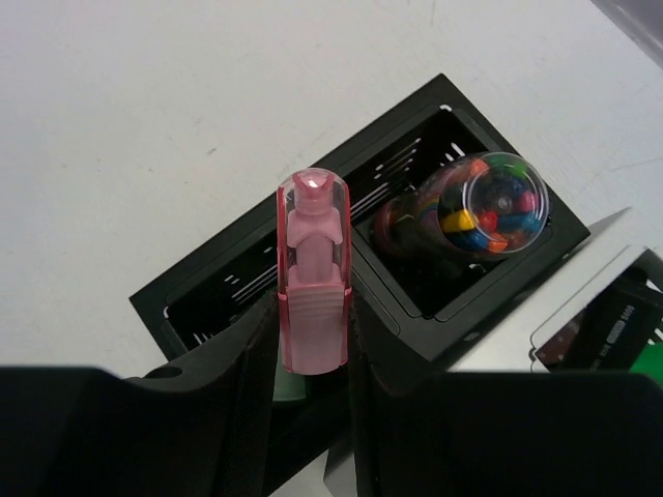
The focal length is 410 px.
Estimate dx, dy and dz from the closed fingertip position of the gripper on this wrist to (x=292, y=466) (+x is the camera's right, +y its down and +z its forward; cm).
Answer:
(-1.0, 7.2, 1.9)

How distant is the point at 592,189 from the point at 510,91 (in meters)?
0.106

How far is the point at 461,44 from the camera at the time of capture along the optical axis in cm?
35.3

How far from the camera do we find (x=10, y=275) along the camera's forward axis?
32.3 cm

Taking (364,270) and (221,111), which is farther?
(221,111)

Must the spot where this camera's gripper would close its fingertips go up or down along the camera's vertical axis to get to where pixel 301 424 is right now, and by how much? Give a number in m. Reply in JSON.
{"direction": "down", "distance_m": 0.056}

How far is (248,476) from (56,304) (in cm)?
30.5

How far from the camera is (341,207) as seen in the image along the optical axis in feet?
0.417

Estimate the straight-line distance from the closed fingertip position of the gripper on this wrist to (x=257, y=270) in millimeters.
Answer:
88

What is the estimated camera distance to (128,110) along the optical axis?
13.77 inches

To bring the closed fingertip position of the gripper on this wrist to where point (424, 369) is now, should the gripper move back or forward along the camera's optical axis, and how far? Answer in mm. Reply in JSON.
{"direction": "back", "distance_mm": 69}

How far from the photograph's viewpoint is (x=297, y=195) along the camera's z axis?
0.403 ft

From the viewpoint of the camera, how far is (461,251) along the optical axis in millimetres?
175

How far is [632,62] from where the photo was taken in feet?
1.127

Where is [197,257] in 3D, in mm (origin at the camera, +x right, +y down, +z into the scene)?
(-63, 1, 189)

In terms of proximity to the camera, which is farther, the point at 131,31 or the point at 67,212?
the point at 131,31

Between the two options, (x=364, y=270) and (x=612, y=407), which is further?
(x=364, y=270)

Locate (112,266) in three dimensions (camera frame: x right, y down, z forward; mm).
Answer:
(-175, 10, 321)

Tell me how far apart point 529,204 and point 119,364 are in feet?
0.980

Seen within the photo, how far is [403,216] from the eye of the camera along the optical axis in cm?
22.4

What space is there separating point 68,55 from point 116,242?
187 millimetres

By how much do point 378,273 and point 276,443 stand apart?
85mm

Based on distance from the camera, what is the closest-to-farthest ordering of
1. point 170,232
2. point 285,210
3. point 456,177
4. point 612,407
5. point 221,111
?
1. point 612,407
2. point 285,210
3. point 456,177
4. point 170,232
5. point 221,111

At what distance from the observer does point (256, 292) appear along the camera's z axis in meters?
0.272

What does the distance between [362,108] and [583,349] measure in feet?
0.802

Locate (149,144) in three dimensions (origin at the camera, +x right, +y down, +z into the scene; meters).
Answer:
(-0.155, -0.094, 0.342)

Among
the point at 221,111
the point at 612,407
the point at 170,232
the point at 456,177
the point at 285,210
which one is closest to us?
the point at 612,407
